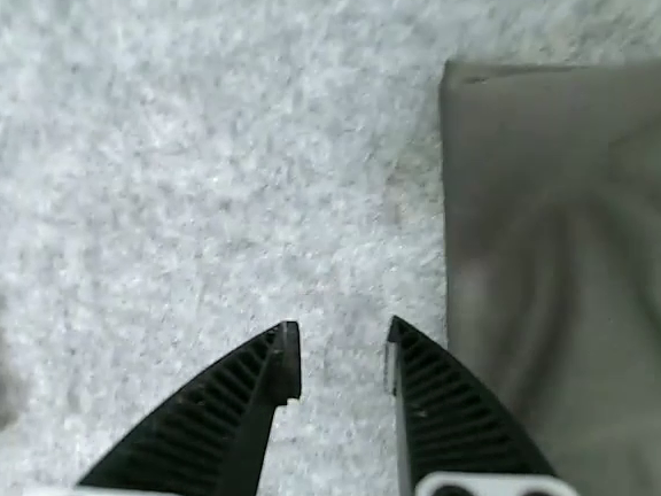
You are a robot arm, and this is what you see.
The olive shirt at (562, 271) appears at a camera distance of 16.3 cm.
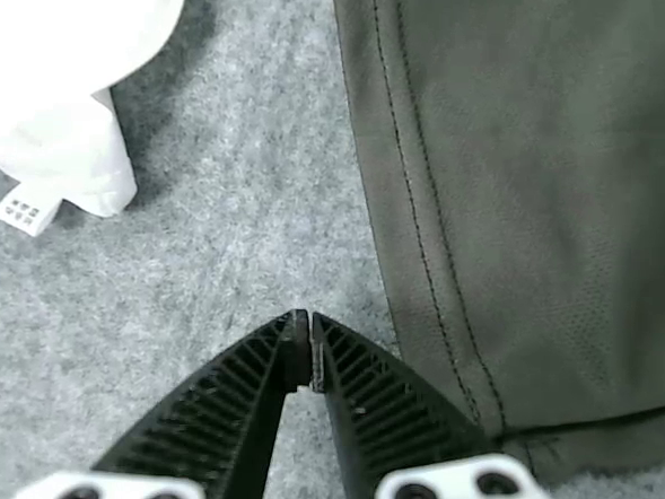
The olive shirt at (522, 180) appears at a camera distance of 13.8 cm.
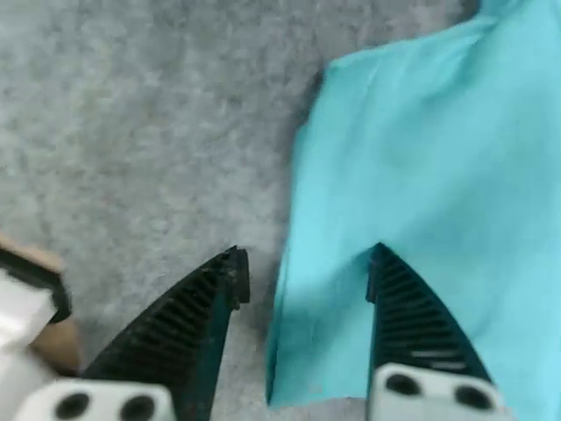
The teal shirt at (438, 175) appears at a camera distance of 11.0 cm.
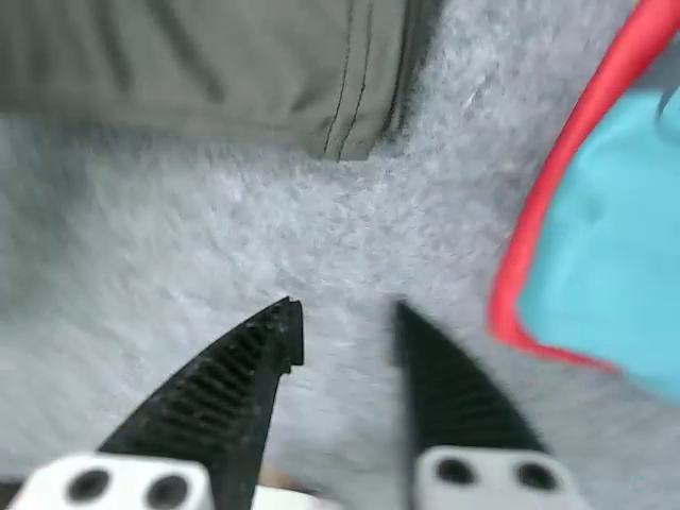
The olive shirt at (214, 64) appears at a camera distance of 18.5 cm.
